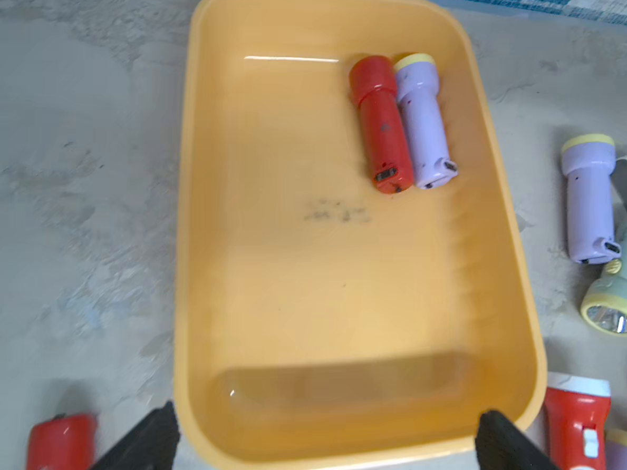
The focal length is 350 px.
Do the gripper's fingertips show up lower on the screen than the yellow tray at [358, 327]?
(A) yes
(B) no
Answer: A
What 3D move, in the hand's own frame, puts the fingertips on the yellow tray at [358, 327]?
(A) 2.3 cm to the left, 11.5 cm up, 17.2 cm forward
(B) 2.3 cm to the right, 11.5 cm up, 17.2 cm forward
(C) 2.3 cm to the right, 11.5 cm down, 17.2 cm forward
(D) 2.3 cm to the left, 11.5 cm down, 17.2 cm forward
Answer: C
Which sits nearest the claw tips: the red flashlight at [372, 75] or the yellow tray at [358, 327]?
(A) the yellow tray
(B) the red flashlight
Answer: A
